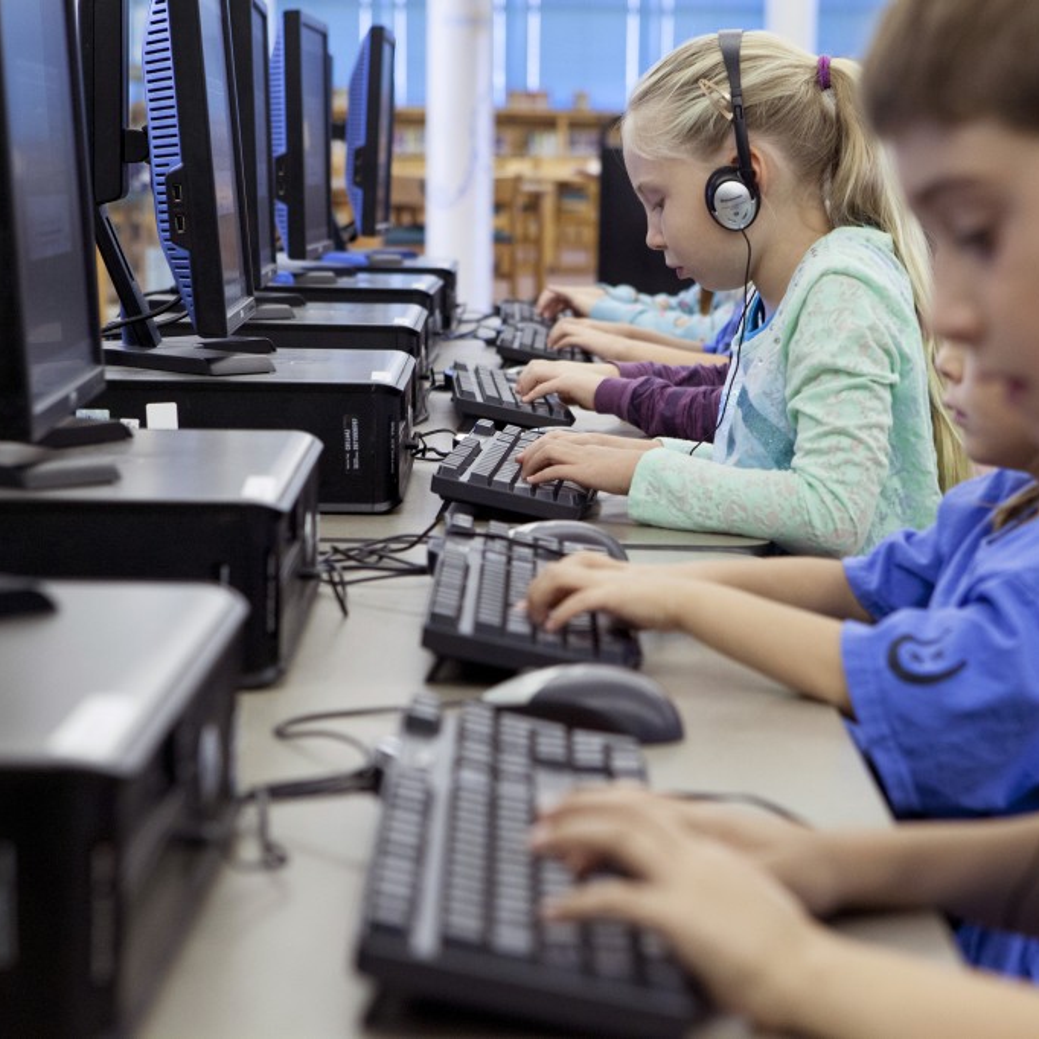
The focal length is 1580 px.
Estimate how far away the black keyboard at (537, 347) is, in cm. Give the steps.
Edges: (501, 359), (593, 355)
Physical size ≈ 17.7 cm
Size in the image = √((593 - 501)² + (359 - 355)²) = 92 px
Distance = focal length × physical size / size in the image = 1580 × 17.7 / 92 = 304.0 cm
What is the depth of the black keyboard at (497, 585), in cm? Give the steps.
Edges: (421, 637), (638, 637)
Physical size ≈ 15.9 cm
Size in the image = 638 - 421 = 217 px
Distance = focal length × physical size / size in the image = 1580 × 15.9 / 217 = 115.8 cm
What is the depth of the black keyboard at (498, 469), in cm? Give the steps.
Edges: (432, 474), (597, 502)
Physical size ≈ 17.6 cm
Size in the image = √((597 - 432)² + (502 - 474)²) = 167 px
Distance = focal length × physical size / size in the image = 1580 × 17.6 / 167 = 166.5 cm
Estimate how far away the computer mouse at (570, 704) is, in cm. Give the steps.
Edges: (488, 689), (683, 737)
Physical size ≈ 12.6 cm
Size in the image = √((683 - 488)² + (737 - 689)²) = 201 px
Distance = focal length × physical size / size in the image = 1580 × 12.6 / 201 = 99.0 cm
